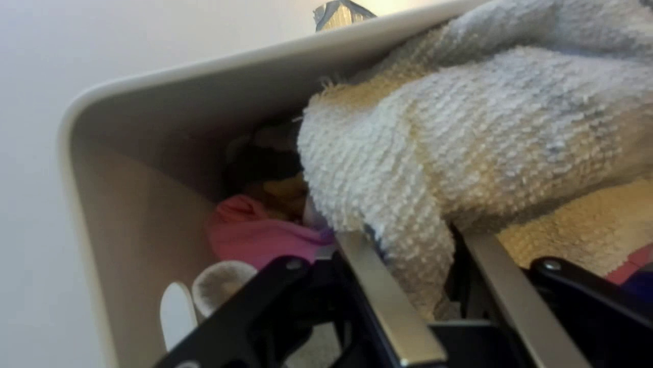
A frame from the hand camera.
What's the z-distance of the point at x=568, y=33 from the camera?
roughly 122 mm
What's the camera's distance to the point at x=344, y=166?
roughly 129 mm
Give an estimate of the distance between the point at x=62, y=322 and the point at x=344, y=166.
roughly 317 mm
I'd like the distance from the camera to the point at x=50, y=182.
roughly 306 mm
Estimate the distance between the camera and the point at x=487, y=88.
roughly 125 mm
Does the point at x=459, y=38 appear deeper in the image than the point at x=62, y=322?
nope
Report the depth value at the point at x=352, y=258.
roughly 114 mm
What's the as-the-crow-flies distance from the point at x=50, y=182 to the point at x=352, y=258?
roughly 303 mm
